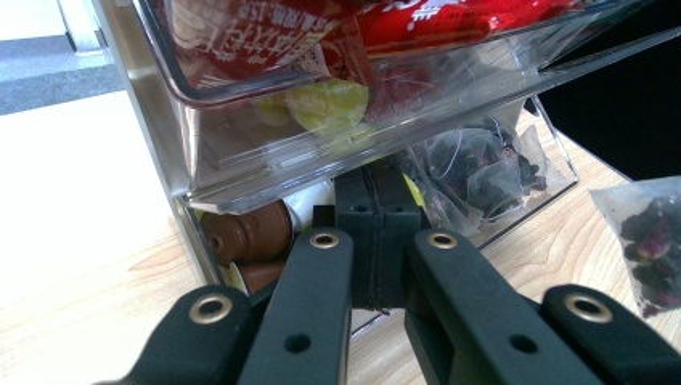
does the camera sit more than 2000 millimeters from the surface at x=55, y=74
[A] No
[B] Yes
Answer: [A] No
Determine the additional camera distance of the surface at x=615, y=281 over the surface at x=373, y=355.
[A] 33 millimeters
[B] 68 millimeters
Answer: [B] 68 millimeters
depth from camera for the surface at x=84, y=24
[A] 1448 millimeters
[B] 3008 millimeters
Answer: [A] 1448 millimeters
